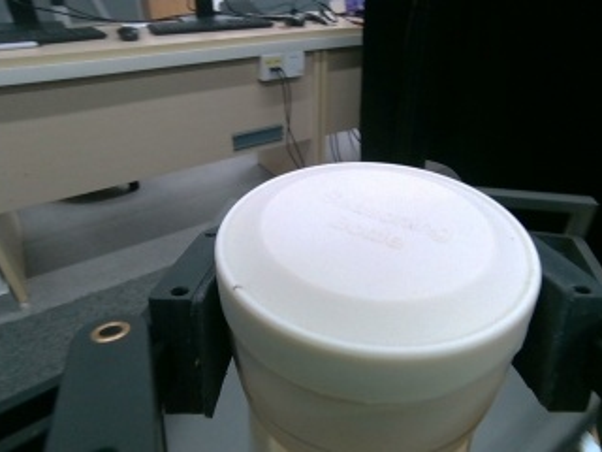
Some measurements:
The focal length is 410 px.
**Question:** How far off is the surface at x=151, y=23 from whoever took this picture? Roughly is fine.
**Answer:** 5 feet

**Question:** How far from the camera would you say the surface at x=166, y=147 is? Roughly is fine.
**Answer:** 5 feet

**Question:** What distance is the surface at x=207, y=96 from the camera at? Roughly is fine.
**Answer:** 5 feet

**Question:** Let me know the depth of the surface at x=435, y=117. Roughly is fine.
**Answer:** 5 feet

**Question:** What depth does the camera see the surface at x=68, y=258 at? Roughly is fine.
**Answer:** 5 feet

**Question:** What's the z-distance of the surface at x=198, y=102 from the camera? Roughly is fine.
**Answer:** 5 feet

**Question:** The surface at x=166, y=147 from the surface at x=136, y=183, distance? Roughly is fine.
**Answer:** 3 feet

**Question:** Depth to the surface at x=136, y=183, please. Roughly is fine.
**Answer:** 7 feet

